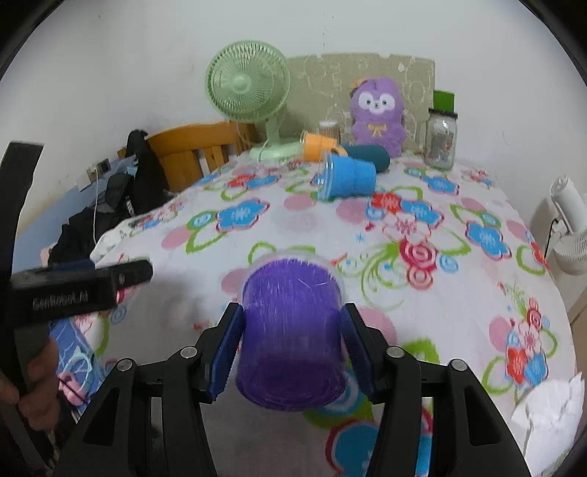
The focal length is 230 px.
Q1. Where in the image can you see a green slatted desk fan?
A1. column 248, row 86

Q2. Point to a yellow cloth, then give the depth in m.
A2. The camera can't see the yellow cloth from here.

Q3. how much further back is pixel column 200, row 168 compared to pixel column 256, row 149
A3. ~0.281 m

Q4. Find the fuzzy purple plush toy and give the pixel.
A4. column 378, row 117

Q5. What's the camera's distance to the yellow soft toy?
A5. I can't find the yellow soft toy in this picture.

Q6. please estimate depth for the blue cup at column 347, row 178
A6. ~0.303 m

